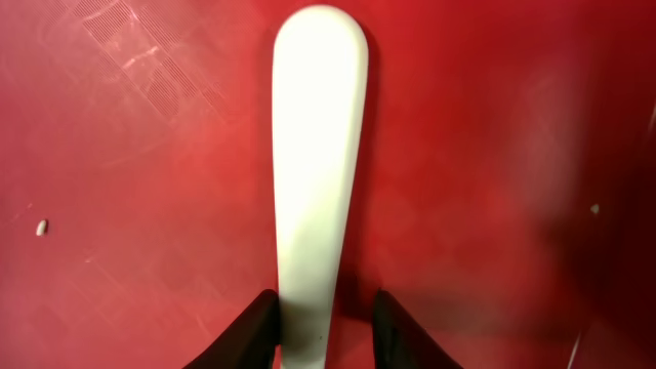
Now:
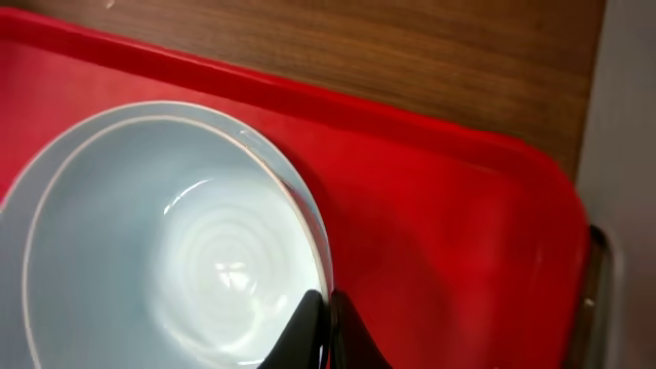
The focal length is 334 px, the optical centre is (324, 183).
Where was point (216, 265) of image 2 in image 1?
out of view
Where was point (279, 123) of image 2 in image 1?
out of view
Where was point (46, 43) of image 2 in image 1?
out of view
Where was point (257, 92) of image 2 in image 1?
out of view
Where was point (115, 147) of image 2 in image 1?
out of view
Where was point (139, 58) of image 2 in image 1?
out of view
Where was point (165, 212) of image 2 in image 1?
out of view
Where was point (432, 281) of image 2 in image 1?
[448, 60]
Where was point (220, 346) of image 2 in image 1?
out of view
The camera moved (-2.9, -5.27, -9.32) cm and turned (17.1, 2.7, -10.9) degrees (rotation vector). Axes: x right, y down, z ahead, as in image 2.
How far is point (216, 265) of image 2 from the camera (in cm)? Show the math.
Match in image 1: out of view, so can't triangulate
Depth ≈ 14.0 cm
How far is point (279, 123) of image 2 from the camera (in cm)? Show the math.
Match in image 1: out of view, so can't triangulate
Depth ≈ 19.3 cm
